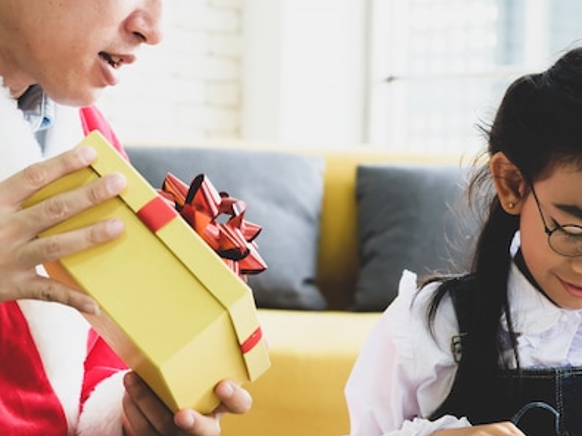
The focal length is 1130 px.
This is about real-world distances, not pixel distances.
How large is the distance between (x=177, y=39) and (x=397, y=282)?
6.24 feet

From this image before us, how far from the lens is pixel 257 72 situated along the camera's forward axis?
181 inches

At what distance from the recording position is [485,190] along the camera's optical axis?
169 cm

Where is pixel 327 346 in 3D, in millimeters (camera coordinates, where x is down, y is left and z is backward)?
(297, -85, -2614)

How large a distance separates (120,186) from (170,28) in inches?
145

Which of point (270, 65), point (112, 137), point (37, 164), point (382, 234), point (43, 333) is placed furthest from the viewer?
point (270, 65)

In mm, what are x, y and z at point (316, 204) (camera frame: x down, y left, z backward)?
(-40, -71, -3228)

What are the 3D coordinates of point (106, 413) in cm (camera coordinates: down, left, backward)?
(22, 20, -126)

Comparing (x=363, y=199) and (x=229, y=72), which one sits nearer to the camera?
(x=363, y=199)

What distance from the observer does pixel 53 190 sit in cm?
94

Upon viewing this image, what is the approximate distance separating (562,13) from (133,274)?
11.6 ft

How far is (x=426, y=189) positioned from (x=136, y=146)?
2.68ft

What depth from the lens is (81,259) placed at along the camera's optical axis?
0.91 meters

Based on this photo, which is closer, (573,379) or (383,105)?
(573,379)

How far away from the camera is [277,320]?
288cm

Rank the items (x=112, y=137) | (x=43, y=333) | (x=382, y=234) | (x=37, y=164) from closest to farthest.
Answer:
(x=37, y=164) < (x=43, y=333) < (x=112, y=137) < (x=382, y=234)

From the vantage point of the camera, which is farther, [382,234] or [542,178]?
[382,234]

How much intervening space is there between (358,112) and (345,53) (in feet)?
0.84

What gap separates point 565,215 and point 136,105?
3325 millimetres

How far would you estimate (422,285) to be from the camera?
155 cm

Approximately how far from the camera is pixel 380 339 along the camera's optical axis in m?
1.52

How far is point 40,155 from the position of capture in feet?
4.14

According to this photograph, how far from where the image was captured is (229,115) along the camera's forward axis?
4.70 m
